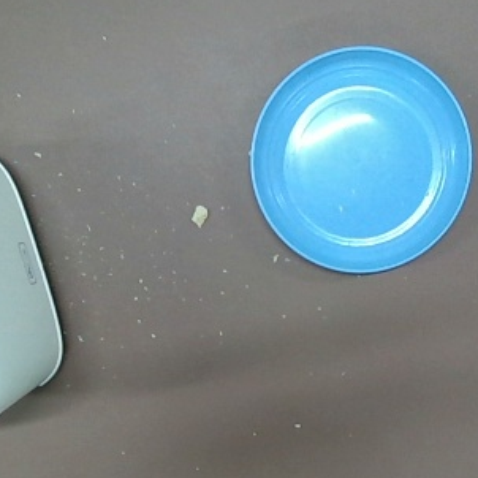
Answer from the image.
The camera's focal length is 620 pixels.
Prompt: If every pixel's x were replaced by width minus x, which side would the blue plate at <361, 151> land on, right or left?
Response: left

Prompt: Want the blue plate at <361, 151> closer to the image centre? Push it from which side, left or right?
Response: right

